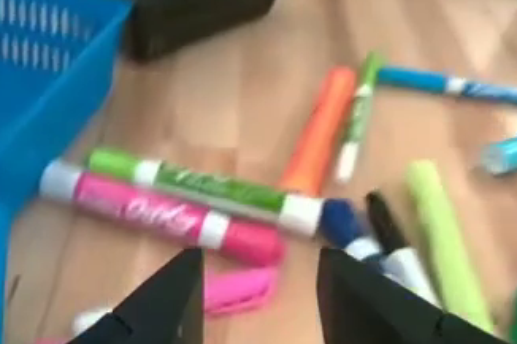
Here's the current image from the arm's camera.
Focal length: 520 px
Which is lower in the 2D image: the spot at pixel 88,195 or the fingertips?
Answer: the fingertips
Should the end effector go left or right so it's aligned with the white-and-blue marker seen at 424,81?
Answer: right
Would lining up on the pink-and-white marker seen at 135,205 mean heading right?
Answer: no
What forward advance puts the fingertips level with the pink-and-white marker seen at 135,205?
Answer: 12.8 cm
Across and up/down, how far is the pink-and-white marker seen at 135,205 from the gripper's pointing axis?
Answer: left 4.9 cm, then down 3.7 cm
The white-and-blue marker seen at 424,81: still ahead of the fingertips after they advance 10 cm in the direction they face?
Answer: yes
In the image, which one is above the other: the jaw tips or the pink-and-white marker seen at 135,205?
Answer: the pink-and-white marker seen at 135,205
